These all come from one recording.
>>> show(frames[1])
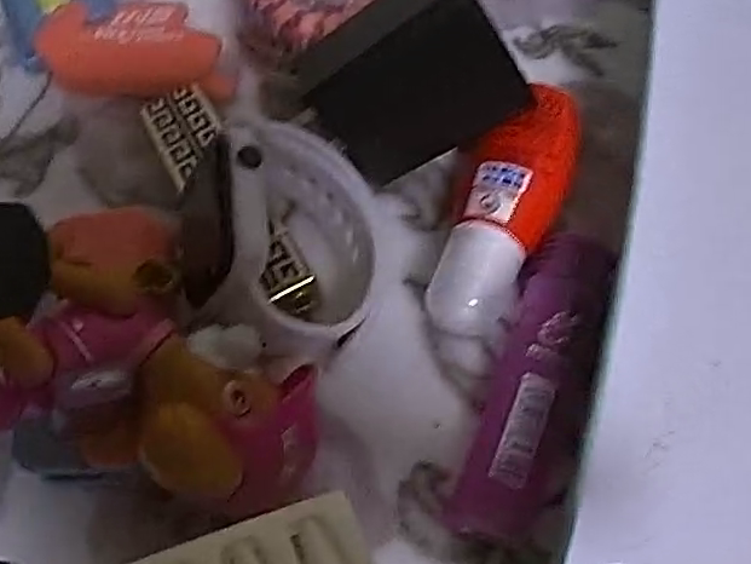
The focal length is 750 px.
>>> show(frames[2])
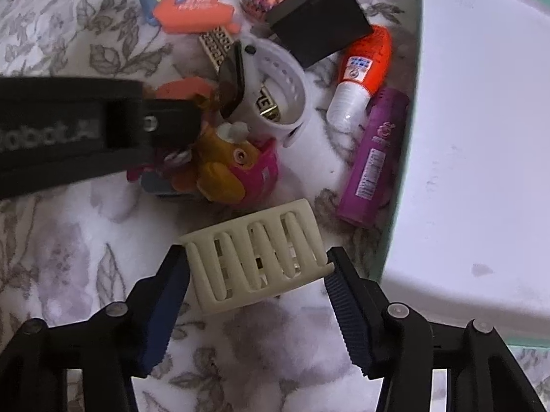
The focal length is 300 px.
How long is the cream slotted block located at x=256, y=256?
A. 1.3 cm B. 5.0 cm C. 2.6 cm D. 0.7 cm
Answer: B.
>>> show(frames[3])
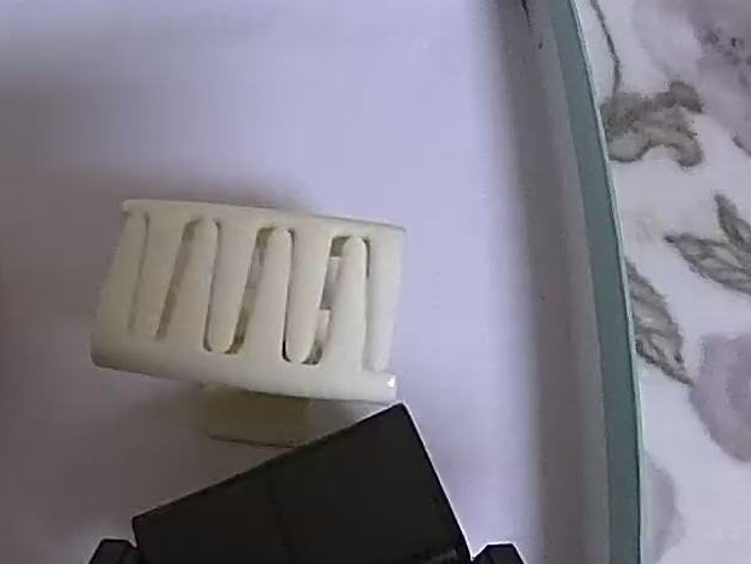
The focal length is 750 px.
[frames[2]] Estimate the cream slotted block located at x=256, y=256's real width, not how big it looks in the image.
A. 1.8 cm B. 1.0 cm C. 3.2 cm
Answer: C.
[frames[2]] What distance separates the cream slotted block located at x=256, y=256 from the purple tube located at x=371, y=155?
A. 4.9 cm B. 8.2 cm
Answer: B.
